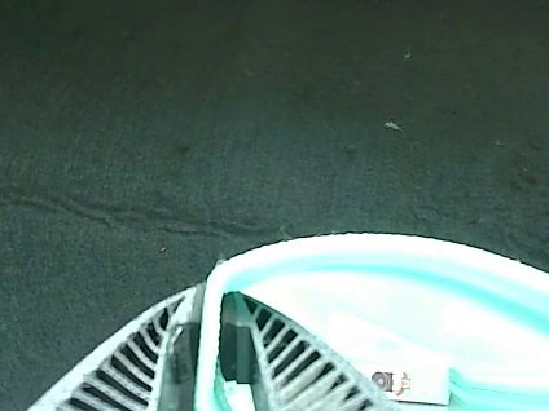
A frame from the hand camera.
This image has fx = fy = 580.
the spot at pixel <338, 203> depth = 12.8 inches
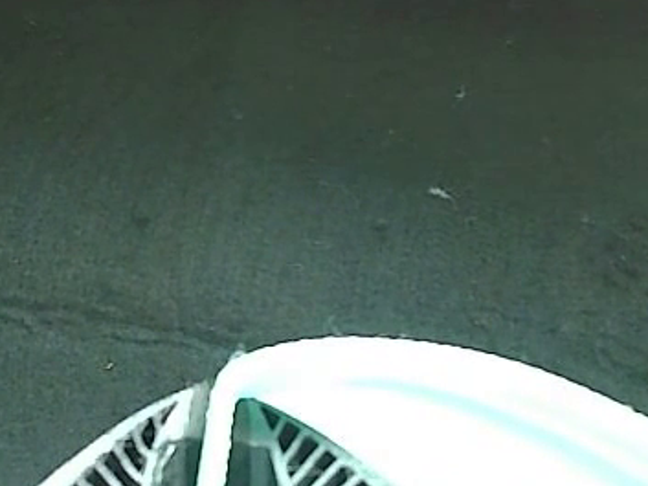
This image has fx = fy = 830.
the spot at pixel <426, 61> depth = 15.0 inches
